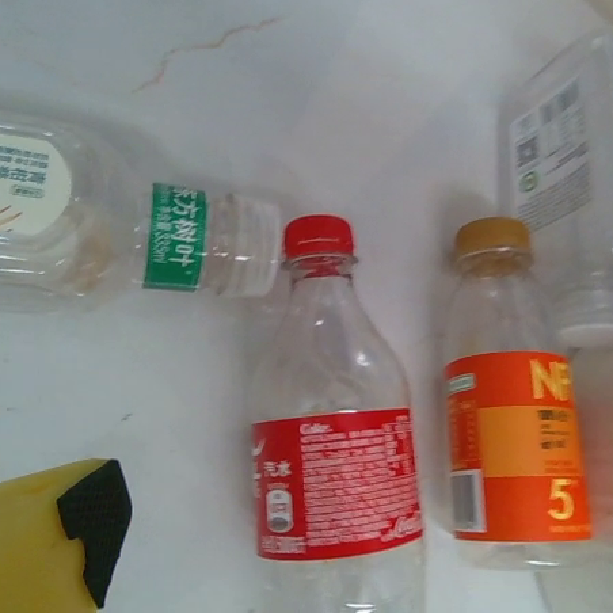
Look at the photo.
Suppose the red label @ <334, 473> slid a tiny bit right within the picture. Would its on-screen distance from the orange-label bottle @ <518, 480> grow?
no

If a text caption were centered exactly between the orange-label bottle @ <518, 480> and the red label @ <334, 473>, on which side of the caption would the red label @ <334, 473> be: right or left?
left

